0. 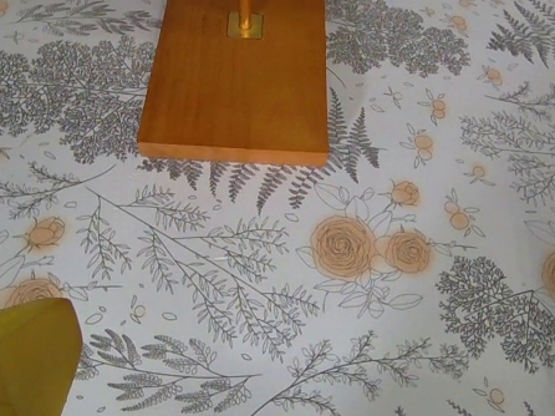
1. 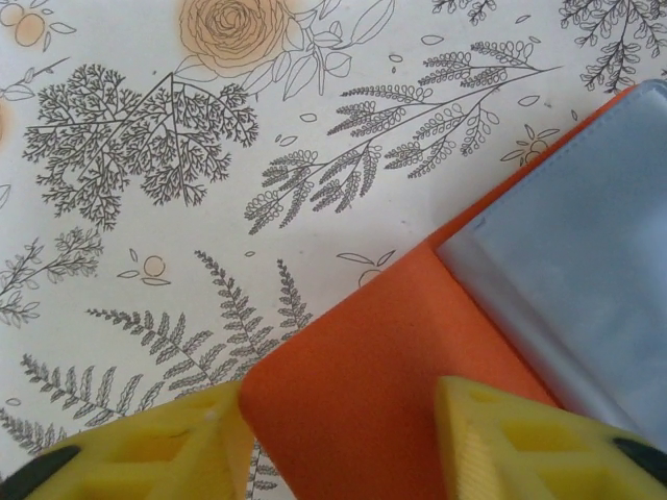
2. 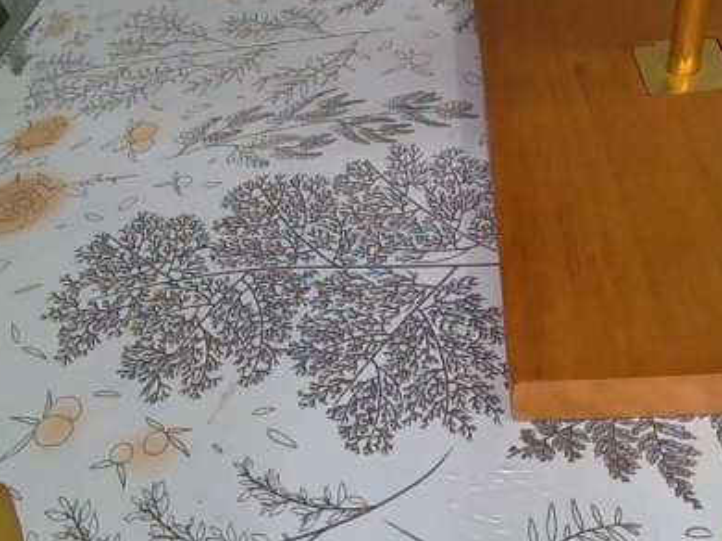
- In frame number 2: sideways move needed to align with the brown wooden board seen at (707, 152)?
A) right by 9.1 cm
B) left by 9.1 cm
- A) right by 9.1 cm
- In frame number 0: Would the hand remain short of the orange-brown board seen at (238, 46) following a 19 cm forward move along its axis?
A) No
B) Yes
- B) Yes
